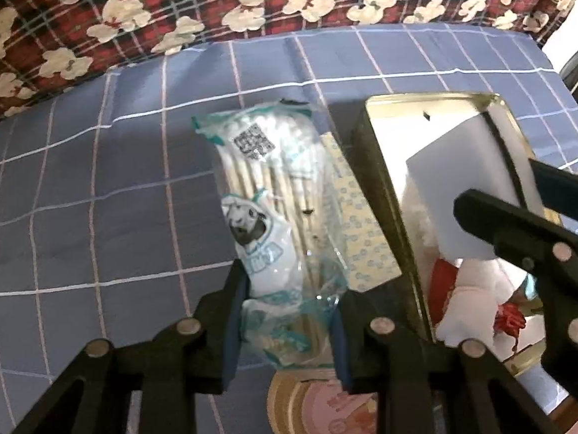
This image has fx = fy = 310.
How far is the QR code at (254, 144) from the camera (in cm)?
10.3
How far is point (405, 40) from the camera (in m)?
0.392
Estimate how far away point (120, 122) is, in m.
0.317
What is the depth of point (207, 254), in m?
0.263
